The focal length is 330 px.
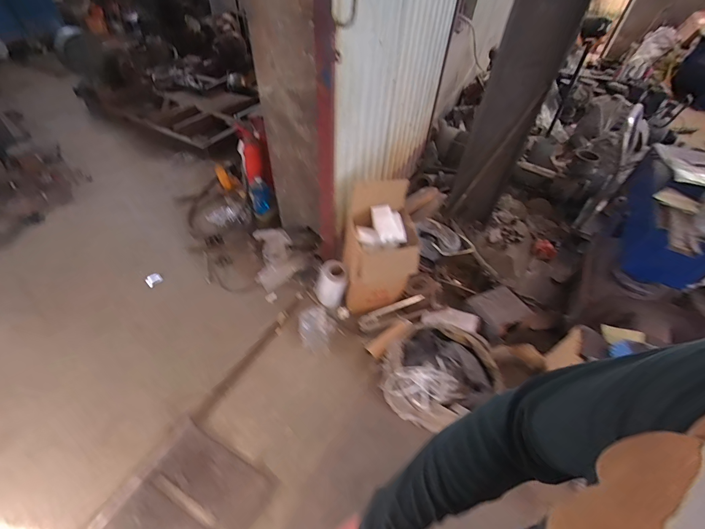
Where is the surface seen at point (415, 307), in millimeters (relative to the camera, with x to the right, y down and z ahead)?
(336, 226, 1734)

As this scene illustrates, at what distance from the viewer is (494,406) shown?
0.41 meters

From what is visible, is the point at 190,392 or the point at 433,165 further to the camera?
the point at 433,165

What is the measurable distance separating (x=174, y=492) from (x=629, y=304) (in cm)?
195.0

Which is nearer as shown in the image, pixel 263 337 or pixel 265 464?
pixel 265 464

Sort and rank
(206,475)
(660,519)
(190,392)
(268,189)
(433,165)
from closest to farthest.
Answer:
(660,519) < (206,475) < (190,392) < (268,189) < (433,165)

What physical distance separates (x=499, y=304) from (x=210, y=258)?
1.62m

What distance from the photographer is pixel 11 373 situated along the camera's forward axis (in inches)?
59.02

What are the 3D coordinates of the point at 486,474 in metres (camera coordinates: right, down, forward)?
(0.163, 0.254, 0.390)

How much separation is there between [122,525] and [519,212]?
261.6 cm

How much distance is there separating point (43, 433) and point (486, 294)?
2.01m

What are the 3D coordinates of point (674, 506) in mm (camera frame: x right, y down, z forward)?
(191, 143, 188)

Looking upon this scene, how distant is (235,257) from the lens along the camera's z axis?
1.96 m

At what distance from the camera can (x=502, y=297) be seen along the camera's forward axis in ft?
5.50

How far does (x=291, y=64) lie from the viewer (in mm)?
1334

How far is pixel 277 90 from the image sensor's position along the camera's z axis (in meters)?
1.44

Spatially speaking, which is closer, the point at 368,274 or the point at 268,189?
the point at 368,274

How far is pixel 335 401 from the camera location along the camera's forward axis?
1491mm

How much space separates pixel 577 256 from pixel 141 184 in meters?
2.89

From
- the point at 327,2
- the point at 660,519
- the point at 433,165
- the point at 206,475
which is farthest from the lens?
the point at 433,165

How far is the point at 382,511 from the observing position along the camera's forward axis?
1.459ft

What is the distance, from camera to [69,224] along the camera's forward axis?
6.734 feet

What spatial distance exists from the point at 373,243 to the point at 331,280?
0.29 m
